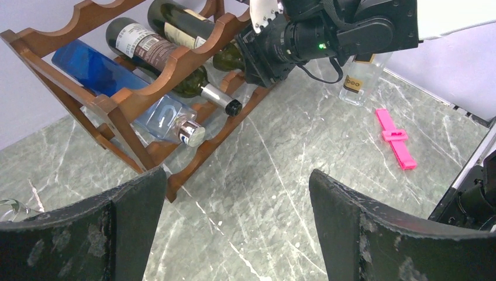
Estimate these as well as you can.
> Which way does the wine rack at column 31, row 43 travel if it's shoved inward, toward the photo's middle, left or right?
Right.
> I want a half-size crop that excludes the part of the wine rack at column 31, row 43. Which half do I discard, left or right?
Left.
